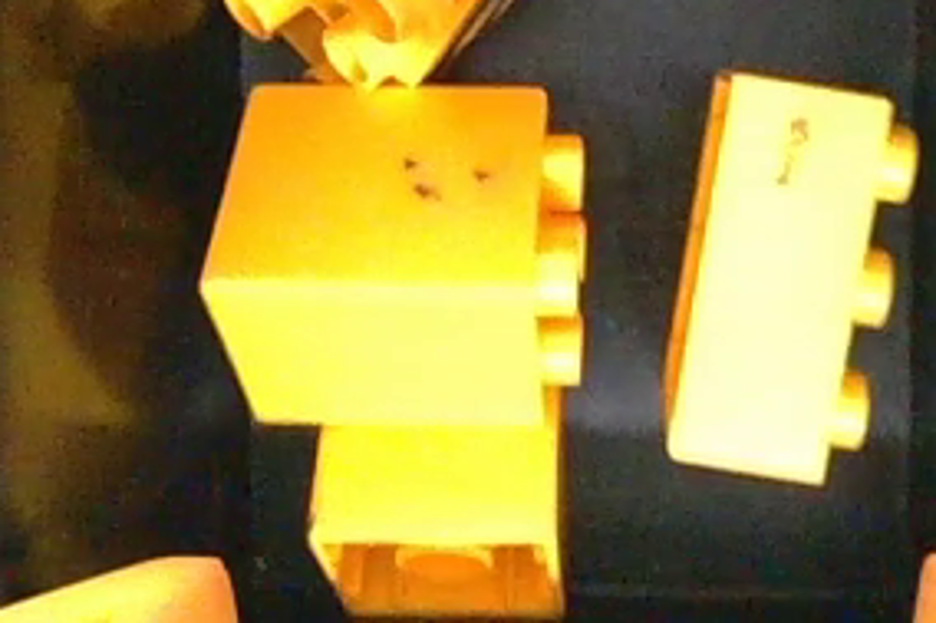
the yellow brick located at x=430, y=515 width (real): 1.3 inches.
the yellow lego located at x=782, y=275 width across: 1.0 inches.
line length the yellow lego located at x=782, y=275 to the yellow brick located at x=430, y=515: 2.1 inches.
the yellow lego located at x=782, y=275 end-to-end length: 1.9 inches.
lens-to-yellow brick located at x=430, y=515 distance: 6.5 inches.
